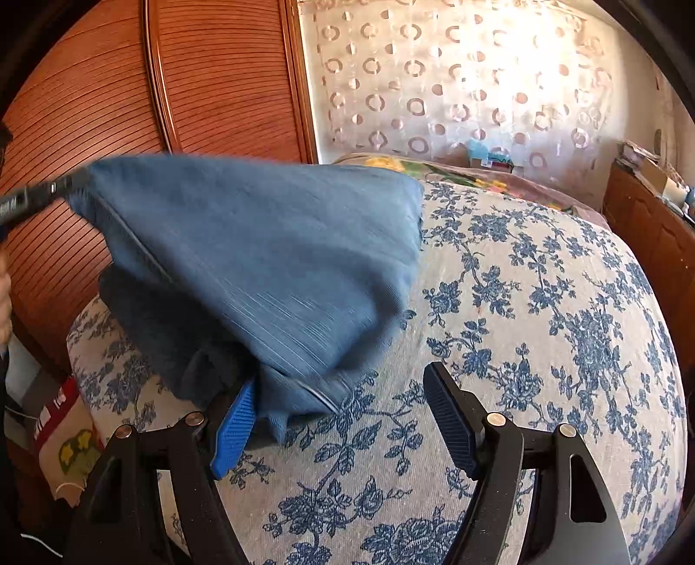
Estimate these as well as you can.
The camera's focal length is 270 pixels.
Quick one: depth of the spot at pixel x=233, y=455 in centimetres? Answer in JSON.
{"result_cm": 7.3}
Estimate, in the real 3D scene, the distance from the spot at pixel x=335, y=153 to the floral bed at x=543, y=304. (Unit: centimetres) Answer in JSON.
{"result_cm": 220.9}
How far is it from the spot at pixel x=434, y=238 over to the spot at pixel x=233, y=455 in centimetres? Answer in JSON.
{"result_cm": 25.3}
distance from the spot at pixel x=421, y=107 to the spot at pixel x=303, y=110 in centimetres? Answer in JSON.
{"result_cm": 96.1}
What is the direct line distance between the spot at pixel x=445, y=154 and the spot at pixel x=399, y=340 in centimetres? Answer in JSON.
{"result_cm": 195.2}
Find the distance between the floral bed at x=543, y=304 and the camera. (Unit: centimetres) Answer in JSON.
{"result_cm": 18.3}
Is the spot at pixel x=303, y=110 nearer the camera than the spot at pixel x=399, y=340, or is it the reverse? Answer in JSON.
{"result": "spot at pixel x=399, y=340"}
